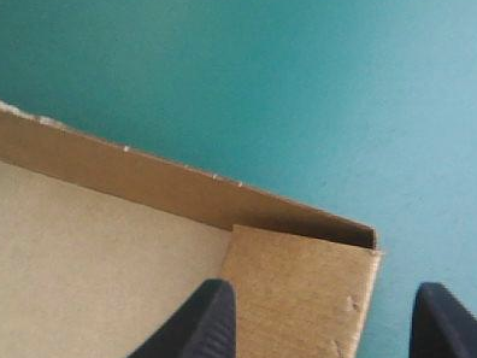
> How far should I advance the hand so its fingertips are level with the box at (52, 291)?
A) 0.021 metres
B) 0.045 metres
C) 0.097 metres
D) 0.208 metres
D
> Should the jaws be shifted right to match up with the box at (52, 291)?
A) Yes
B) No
B
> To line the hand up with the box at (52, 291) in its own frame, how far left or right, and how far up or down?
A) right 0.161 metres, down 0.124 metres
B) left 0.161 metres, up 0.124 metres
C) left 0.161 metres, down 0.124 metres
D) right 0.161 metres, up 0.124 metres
C
